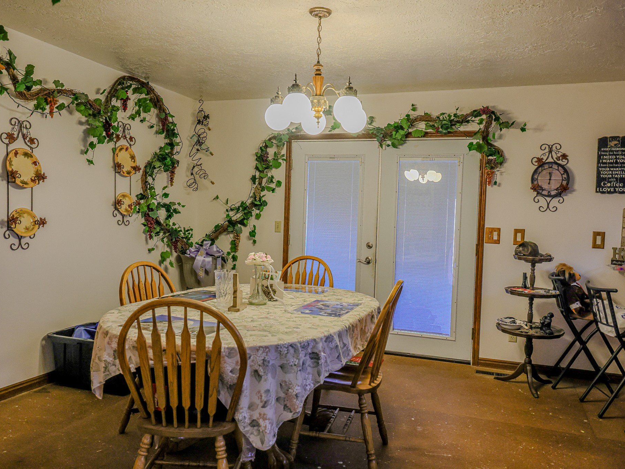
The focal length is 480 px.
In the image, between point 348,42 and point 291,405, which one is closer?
point 291,405

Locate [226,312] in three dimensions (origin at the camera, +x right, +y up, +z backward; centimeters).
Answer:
(-41, -37, -230)

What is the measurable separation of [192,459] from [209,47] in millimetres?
2373

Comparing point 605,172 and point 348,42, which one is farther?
point 605,172

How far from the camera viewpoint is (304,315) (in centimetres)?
230

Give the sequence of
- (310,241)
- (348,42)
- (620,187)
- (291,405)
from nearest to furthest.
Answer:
(291,405)
(348,42)
(620,187)
(310,241)

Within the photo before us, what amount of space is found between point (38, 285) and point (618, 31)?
147 inches

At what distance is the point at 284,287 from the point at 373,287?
1375mm

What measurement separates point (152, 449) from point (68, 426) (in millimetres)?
653

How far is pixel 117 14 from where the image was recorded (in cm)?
257

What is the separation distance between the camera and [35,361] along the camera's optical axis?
10.3 ft

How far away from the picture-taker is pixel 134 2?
2.42 meters

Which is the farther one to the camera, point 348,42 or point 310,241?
point 310,241

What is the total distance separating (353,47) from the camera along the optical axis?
2.95 m

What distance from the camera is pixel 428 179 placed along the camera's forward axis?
3.95m

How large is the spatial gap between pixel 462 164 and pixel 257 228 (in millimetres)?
1894

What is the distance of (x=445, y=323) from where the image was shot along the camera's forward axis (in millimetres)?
3948

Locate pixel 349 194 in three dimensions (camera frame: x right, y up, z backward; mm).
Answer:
(324, 348, -4167)

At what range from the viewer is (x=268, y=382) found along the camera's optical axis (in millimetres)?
1768

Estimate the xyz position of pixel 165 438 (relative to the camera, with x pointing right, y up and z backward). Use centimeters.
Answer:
(-63, -87, -206)

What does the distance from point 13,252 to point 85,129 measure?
99 cm

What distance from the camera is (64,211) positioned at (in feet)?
10.8

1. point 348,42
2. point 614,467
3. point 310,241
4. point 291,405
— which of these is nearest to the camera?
point 291,405
